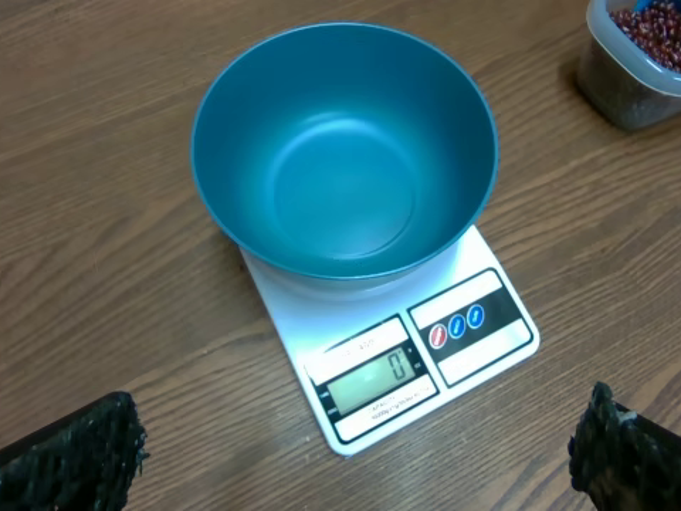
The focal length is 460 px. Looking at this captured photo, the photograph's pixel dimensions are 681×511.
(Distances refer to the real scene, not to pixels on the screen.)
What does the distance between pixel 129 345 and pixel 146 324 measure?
17 mm

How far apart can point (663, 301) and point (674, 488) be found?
307 mm

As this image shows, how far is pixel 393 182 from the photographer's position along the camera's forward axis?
1.023ft

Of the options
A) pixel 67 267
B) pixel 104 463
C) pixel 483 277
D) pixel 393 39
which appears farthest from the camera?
pixel 67 267

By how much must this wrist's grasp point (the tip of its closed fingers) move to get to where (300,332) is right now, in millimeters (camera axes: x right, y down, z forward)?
(-29, 14, 196)

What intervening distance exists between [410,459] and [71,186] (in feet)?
1.03

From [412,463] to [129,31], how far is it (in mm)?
426

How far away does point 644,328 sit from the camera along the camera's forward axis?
0.31m

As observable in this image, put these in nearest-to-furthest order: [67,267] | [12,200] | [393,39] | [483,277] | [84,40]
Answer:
[393,39], [483,277], [67,267], [12,200], [84,40]

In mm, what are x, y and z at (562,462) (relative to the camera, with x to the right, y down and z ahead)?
(138, 128, 276)

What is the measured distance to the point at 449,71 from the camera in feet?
0.89

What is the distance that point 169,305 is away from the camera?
0.32 metres

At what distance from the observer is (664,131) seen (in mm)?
373

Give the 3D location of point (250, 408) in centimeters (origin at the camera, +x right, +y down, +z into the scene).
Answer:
(-5.6, 9.6, 29.2)

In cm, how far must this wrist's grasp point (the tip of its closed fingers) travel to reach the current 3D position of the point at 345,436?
19.0

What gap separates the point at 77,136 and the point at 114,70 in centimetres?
7.2

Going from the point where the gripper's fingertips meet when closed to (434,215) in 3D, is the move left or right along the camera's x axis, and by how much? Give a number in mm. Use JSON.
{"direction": "right", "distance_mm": 57}

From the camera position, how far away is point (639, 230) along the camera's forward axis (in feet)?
1.11

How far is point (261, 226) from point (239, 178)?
0.110 ft

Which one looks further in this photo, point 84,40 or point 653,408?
point 84,40

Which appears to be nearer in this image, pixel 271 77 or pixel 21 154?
pixel 271 77

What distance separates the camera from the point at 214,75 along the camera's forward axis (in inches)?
15.75

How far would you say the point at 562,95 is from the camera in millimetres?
389

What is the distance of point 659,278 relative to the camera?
1.056ft

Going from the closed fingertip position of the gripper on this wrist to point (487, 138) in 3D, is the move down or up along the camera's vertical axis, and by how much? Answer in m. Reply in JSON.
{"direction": "up", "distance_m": 0.101}

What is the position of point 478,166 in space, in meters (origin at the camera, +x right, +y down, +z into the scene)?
(0.081, -0.052, 0.264)

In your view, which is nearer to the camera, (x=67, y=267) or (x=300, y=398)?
(x=300, y=398)
